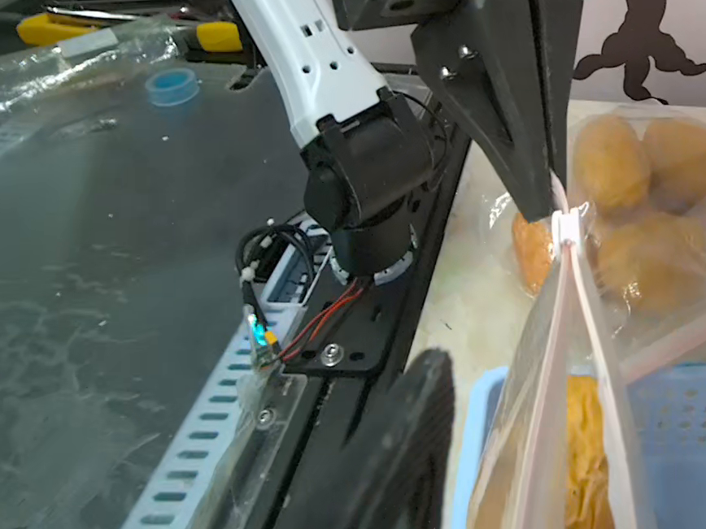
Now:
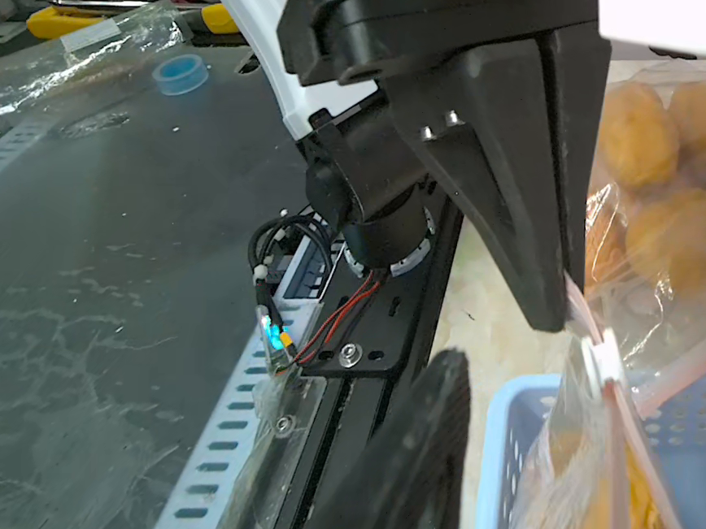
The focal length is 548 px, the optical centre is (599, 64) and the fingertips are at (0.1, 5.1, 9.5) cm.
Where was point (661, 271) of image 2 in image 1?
[630, 277]
